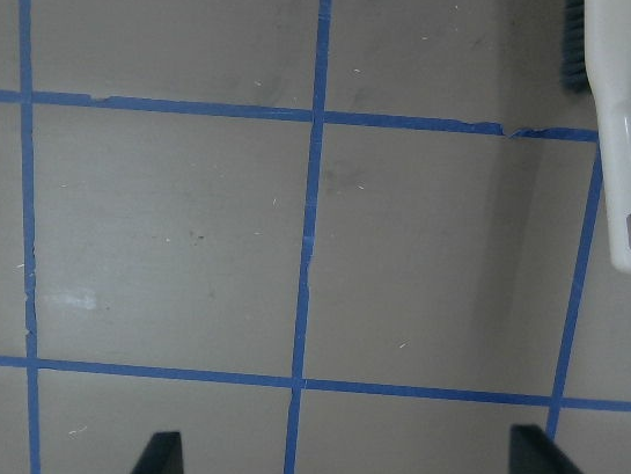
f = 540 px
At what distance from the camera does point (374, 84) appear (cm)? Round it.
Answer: 44 centimetres
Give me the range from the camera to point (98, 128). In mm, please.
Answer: 448 millimetres
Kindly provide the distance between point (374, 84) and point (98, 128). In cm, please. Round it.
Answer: 23 centimetres
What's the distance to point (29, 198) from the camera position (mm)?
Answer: 459 millimetres
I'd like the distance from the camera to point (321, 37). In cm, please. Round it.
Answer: 43 centimetres
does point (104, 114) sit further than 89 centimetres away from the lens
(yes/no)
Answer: No
